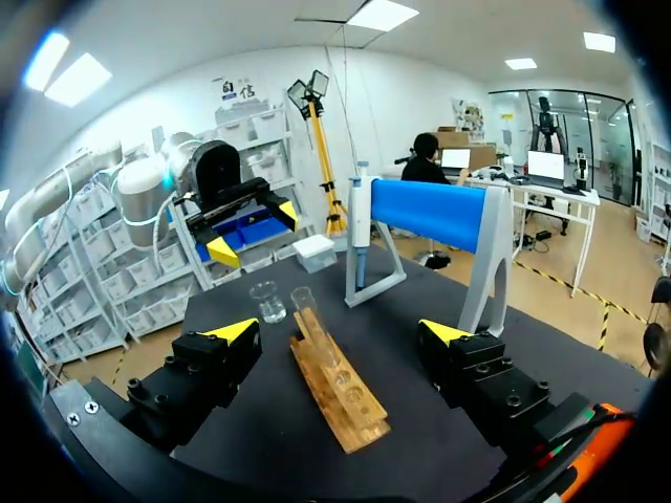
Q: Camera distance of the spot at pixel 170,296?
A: Roughly 160.0cm.
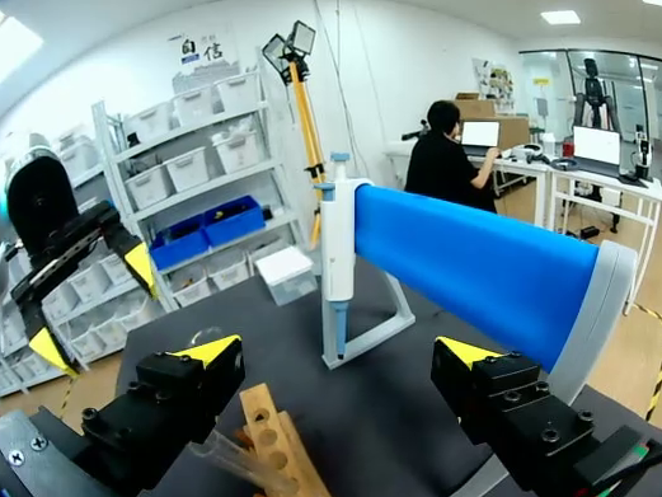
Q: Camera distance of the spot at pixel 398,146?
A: Roughly 225.3cm.
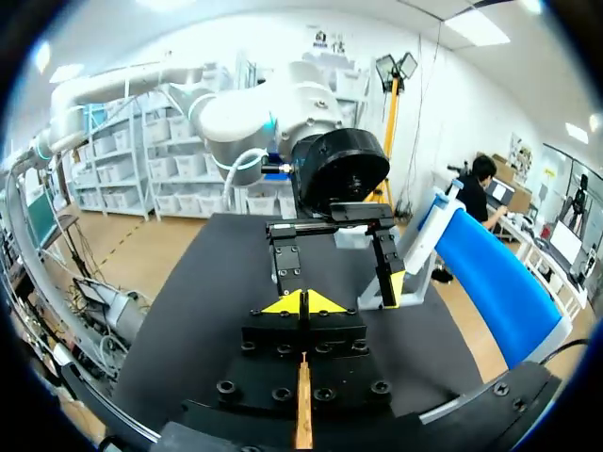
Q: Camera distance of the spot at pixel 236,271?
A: Roughly 46.1cm.
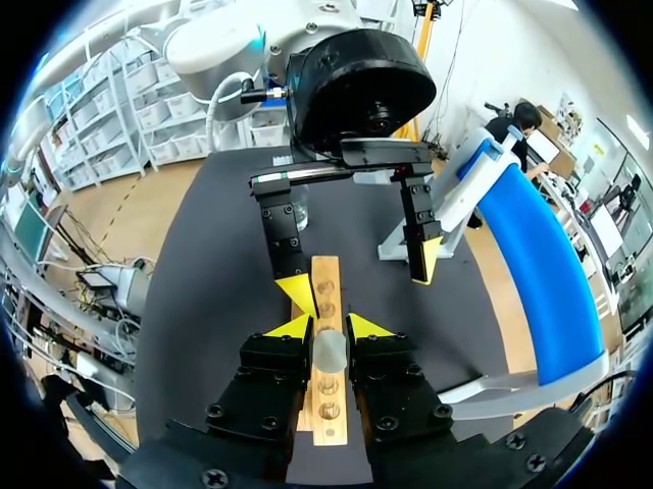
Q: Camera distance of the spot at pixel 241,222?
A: Roughly 42.3cm.
